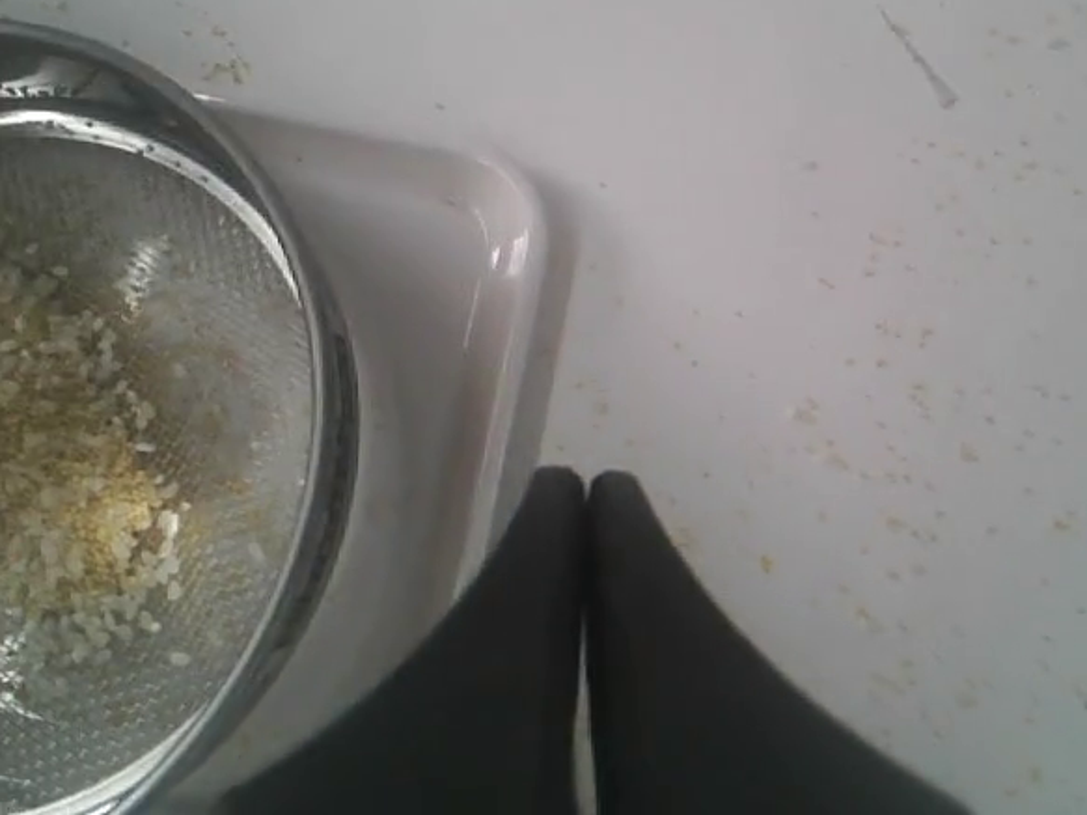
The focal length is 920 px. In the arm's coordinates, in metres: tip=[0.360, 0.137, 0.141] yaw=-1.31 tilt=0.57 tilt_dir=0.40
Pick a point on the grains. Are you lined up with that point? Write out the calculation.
Grains: pixel (77, 482)
Going straight down, the gripper lands at: (630, 557)
Offset right in the picture ~ -0.142 m
Offset up in the picture ~ 0.017 m
Picture right, in the arm's axes = (cos(yaw), sin(yaw)) = (cos(-1.31), sin(-1.31)) = (0.258, -0.966)
Picture up, in the arm's axes = (-sin(yaw), cos(yaw)) = (0.966, 0.258)
Move = offset right * picture right + offset up * picture up = -0.142 * (0.258, -0.966) + 0.017 * (0.966, 0.258) = (-0.020, 0.142) m
New position = tip + move = (0.360, 0.137) + (-0.020, 0.142) = (0.340, 0.279) m
Length of the move = sqrt((-0.020)**2 + 0.142**2) = 0.143 m
Lined up (within 0.02 m)? 0.143 >= 0.02, so no
